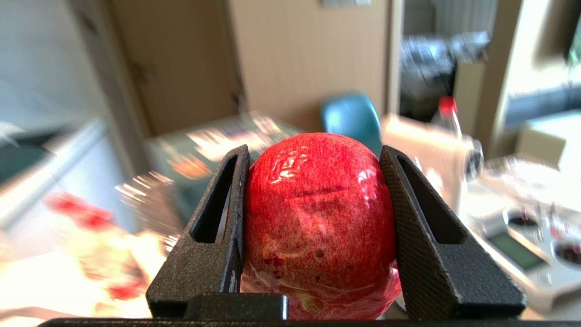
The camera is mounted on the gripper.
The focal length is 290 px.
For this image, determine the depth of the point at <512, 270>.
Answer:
From the viewpoint of this photo, the point at <512, 270> is 425 millimeters away.
